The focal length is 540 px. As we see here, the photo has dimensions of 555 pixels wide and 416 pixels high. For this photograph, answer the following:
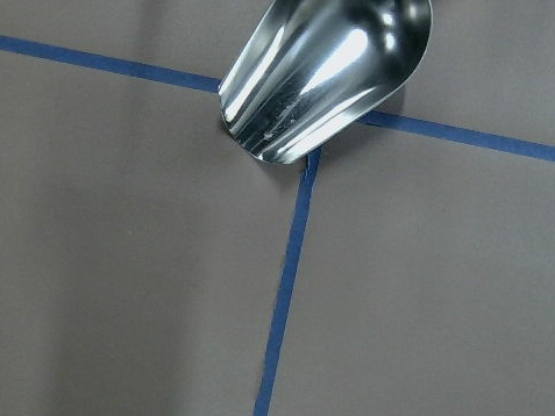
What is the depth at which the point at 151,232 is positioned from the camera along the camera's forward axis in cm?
36.9

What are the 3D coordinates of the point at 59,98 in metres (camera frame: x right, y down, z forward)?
(-0.150, -0.076, 0.369)

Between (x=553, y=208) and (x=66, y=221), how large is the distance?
336mm

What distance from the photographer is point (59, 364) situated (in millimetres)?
364

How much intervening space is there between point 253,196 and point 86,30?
0.533 ft

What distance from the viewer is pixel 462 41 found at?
0.379 metres

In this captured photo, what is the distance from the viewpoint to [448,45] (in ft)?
1.241

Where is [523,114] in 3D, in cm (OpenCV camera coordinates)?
(16.9, -6.5, 37.9)

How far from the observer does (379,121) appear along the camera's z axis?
1.230 ft

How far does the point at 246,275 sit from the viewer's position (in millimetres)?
370

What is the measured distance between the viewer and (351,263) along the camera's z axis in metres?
0.373

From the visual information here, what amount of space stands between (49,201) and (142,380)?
14.0 centimetres

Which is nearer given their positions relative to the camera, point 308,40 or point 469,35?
point 308,40

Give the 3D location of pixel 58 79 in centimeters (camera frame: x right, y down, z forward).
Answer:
(-15.1, -8.9, 36.9)

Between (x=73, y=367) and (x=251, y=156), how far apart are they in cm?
19.1

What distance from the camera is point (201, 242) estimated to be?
370 mm

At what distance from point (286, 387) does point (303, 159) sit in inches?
6.22

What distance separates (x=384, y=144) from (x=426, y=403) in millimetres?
182

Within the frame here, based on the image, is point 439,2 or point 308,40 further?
point 439,2

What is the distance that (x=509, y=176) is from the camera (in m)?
0.378
